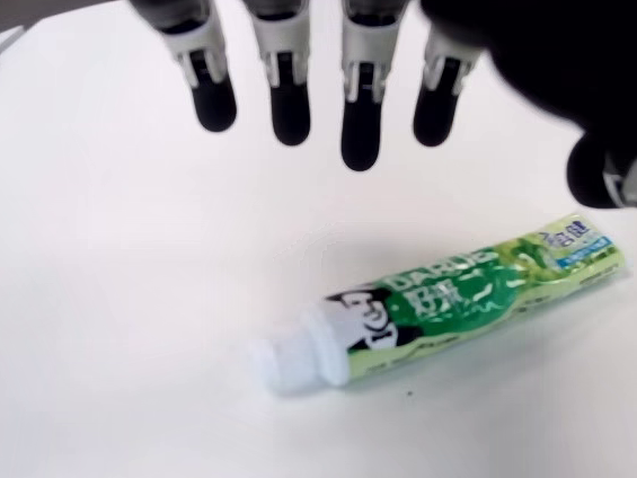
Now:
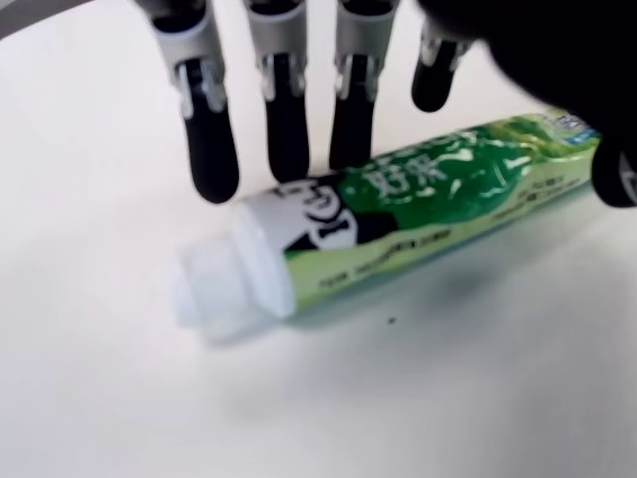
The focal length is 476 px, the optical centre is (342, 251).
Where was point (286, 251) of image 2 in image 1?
[349, 349]
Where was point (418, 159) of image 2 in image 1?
[444, 283]
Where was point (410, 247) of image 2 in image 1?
[430, 346]
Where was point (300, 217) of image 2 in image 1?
[360, 325]
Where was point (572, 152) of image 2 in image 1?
[560, 277]
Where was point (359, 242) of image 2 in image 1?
[397, 345]
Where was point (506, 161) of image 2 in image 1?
[507, 283]
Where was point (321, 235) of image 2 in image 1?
[373, 340]
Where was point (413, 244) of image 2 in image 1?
[431, 344]
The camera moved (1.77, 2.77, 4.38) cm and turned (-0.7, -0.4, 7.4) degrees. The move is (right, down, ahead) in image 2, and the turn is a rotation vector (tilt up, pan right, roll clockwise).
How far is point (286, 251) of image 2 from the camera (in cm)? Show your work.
Same point in image 1: (349, 349)
Lens distortion: small
Corrected for the turn = (349, 349) rotated by (0.7, 0.4, -7.4) degrees = (364, 341)
Disparity in y = 341 - 251 = 90 px
Pixels from centre = 341 - 251 = 90 px
Depth = (focal length * move down - pixels from centre * move ahead) / disparity = (476 * 2.77 - 90 * 4.38) / 90 = (1318.52 - 394.2) / 90 = 924.32 / 90 = 10.3 cm
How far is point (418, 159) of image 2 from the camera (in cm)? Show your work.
Same point in image 1: (444, 283)
Lens distortion: small
Corrected for the turn = (444, 283) rotated by (0.7, 0.4, -7.4) degrees = (450, 264)
Disparity in y = 264 - 159 = 105 px
Pixels from centre = 264 - 251 = 13 px
Depth = (focal length * move down - pixels from centre * move ahead) / disparity = (476 * 2.77 - 13 * 4.38) / 105 = (1318.52 - 56.94) / 105 = 1261.58 / 105 = 12.0 cm
